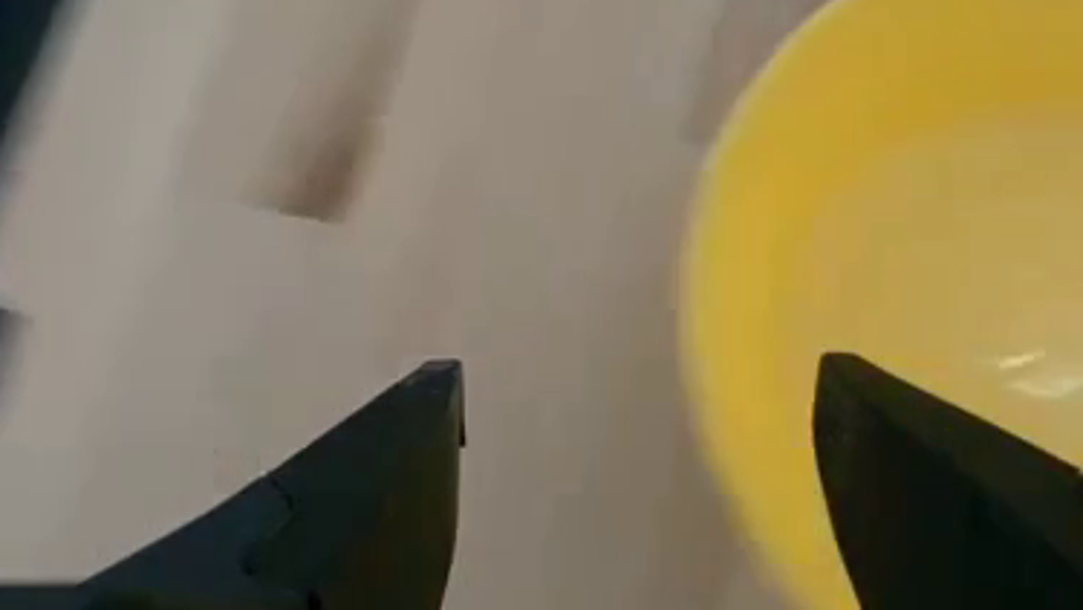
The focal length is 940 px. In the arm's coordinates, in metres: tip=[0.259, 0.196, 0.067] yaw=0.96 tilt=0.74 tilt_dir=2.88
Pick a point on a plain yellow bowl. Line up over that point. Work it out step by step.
Plain yellow bowl: at (1078, 189)
Where the gripper would land: (709, 450)
Error right in the image ≈ 0.068 m
Error up in the image ≈ 0.043 m
Image right, in the arm's axes = (cos(yaw), sin(yaw)) = (cos(0.96), sin(0.96)) = (0.574, 0.819)
Image up, in the arm's axes = (-sin(yaw), cos(yaw)) = (-0.819, 0.574)
Move = error right × image right + error up × image up = 0.068 × (0.574, 0.819) + 0.043 × (-0.819, 0.574) = (0.004, 0.080) m
Goal = tip + move = (0.259, 0.196) + (0.004, 0.080) = (0.263, 0.276) m
Distance to move = √(0.004² + 0.080²) = 0.080 m
Lined up before the move (within 0.02 m)? 0.080 ≥ 0.02, so no
